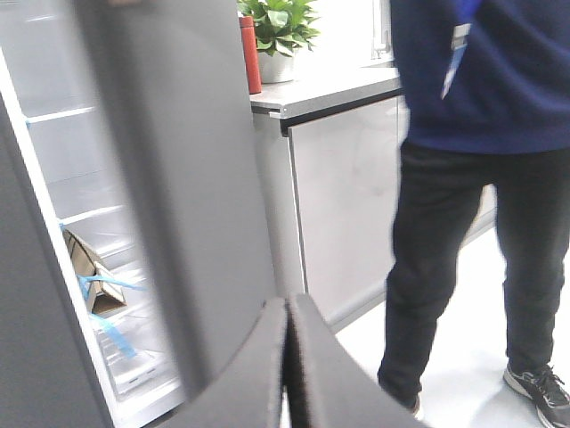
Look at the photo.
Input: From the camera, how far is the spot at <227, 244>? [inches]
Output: 34.8
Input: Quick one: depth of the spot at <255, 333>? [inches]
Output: 3.6
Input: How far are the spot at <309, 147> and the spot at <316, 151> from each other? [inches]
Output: 1.3
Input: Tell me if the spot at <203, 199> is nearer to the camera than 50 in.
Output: yes
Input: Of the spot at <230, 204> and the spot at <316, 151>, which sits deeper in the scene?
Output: spot at <316, 151>
